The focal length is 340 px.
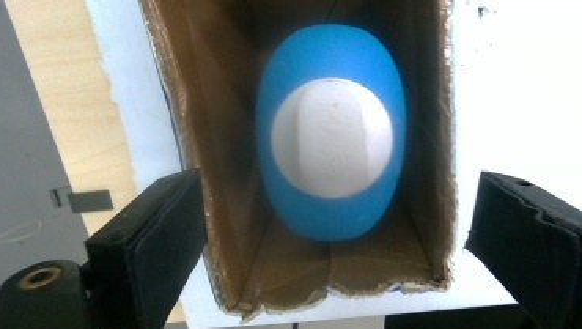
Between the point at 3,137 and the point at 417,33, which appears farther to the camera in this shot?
the point at 3,137

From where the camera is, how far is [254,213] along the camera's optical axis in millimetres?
189

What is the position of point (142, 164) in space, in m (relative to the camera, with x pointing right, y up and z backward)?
(-0.137, 0.000, -0.321)

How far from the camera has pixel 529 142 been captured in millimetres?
266

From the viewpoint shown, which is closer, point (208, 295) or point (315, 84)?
point (315, 84)

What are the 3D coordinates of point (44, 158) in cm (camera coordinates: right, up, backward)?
(-77.2, 2.0, -109.4)

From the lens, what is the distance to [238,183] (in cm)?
17.5

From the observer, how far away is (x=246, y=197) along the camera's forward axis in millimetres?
182

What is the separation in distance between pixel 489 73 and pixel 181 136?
240 mm

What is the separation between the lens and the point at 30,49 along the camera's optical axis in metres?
0.317

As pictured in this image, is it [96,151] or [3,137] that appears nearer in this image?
[96,151]

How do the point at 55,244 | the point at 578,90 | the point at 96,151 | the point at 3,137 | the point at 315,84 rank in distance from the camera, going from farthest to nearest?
the point at 55,244 → the point at 3,137 → the point at 96,151 → the point at 578,90 → the point at 315,84

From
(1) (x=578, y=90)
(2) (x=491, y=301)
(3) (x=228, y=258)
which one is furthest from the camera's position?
(2) (x=491, y=301)

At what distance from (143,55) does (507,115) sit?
0.301 meters

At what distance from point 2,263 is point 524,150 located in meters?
1.572

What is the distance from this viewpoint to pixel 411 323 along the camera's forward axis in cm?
46.3

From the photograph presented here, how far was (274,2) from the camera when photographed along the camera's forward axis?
261 mm

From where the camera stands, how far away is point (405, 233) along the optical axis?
0.154m

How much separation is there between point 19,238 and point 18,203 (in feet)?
0.422

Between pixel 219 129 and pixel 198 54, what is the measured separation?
3.4 centimetres

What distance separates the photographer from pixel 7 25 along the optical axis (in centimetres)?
100.3

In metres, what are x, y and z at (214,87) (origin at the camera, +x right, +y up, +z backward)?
(-0.036, 0.036, -0.161)

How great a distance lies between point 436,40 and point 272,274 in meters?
0.117
